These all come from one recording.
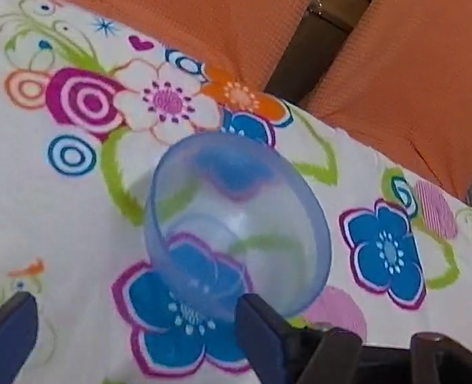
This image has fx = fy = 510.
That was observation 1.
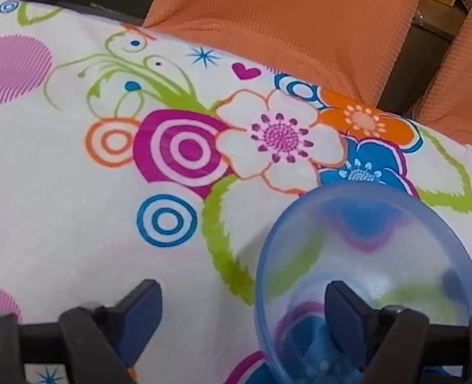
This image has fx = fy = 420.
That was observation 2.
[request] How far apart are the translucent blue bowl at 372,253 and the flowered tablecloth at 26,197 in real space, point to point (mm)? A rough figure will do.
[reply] 163 mm
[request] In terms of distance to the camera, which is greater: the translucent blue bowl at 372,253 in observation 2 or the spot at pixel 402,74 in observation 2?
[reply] the spot at pixel 402,74 in observation 2
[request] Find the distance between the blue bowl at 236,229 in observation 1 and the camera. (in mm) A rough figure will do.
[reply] 296 mm
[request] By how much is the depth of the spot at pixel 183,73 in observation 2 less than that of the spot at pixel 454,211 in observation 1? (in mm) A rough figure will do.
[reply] 205 mm
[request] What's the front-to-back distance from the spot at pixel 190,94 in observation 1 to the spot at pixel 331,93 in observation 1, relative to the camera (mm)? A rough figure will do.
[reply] 486 mm
